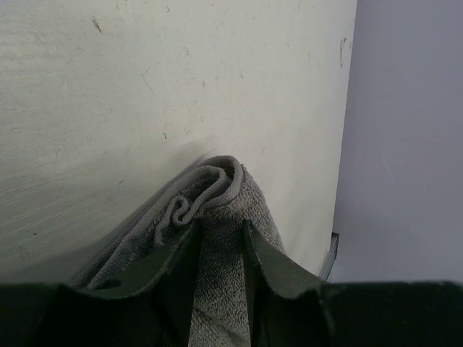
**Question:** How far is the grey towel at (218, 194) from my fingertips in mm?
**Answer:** 15mm

